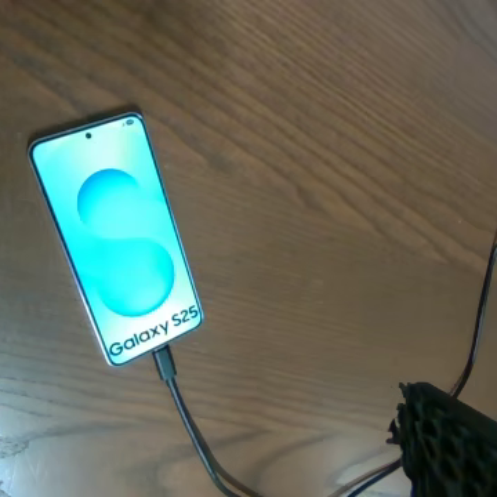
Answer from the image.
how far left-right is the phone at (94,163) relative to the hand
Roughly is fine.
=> 6 centimeters left
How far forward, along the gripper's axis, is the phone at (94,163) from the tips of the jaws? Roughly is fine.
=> about 18 centimeters
